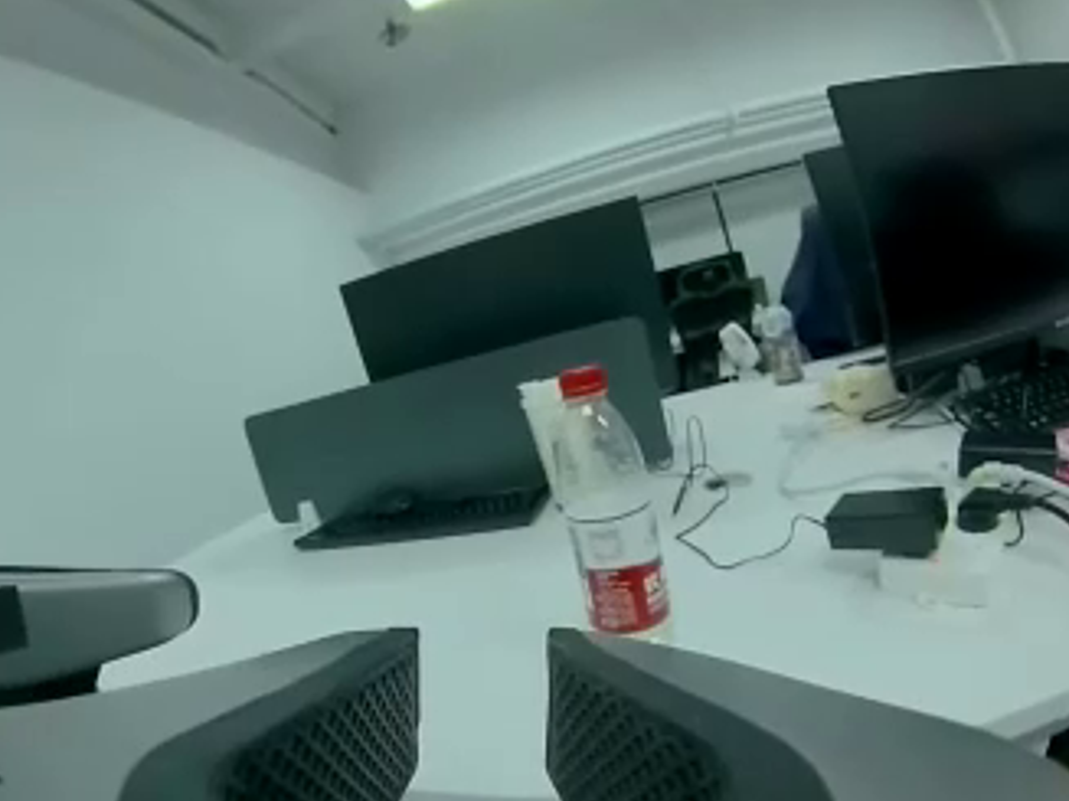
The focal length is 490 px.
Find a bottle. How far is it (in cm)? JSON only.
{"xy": [603, 478], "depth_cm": 32.1}
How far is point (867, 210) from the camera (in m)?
0.500
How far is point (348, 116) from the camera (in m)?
3.522
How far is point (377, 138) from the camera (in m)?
3.492
